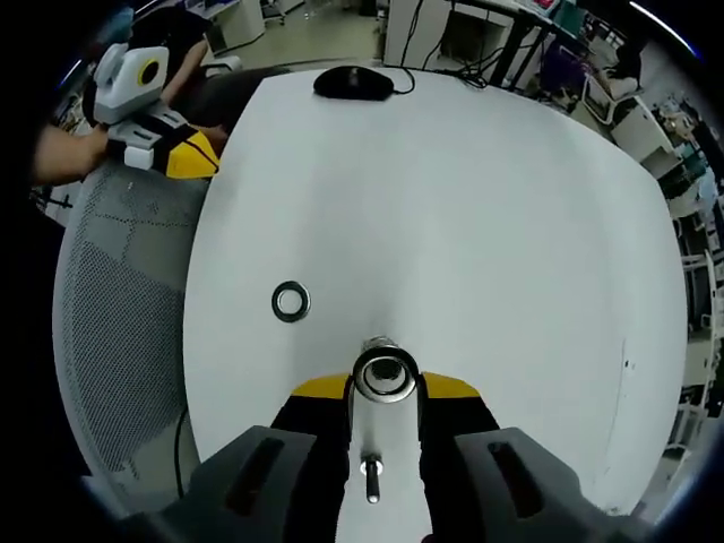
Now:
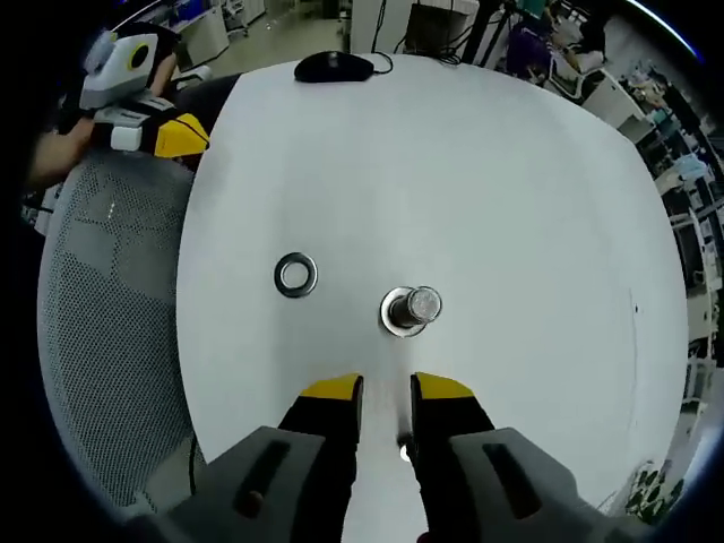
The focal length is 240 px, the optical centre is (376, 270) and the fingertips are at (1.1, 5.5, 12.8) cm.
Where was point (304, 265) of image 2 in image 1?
[299, 294]
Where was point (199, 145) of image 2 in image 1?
[209, 169]
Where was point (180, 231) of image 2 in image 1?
[192, 237]
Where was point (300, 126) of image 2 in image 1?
[313, 147]
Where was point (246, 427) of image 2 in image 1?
[241, 418]
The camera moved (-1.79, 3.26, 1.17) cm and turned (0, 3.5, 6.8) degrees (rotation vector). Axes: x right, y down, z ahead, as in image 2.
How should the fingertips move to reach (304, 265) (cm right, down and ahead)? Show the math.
Match in image 1: (299, 294)
Lens distortion: small
Corrected for the turn = (299, 294) rotated by (0, -3.5, -6.8) degrees = (286, 305)
Parallax in y = 305 - 265 = 40 px
Pixels from centre = 305 - 270 = 35 px
Depth = (focal length * move down - pixels from centre * move ahead) / parallax = (240 * 3.26 - 35 * 1.17) / 40 = (782.4 - 40.95) / 40 = 741.45 / 40 = 18.5 cm
Right of the camera ~ -5.8 cm
Down from the camera ~ -0.4 cm
From the fingertips = (right, down, depth) - fingertips = (-5.8, -0.4, 18.5) - (1.1, 5.5, 12.8) = (-6.9, -5.9, 5.7) cm
Between the fingers? no
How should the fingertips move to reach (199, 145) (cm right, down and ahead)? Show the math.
Match in image 1: (209, 169)
Lens distortion: too large to triangulate
Depth ~ 13.9 cm
Right of the camera ~ -14.9 cm
Down from the camera ~ -10.5 cm
From the fingertips = (right, down, depth) - fingertips = (-14.9, -10.5, 13.9) - (1.1, 5.5, 12.8) = (-16.0, -16.0, 1.1) cm
Between the fingers? no
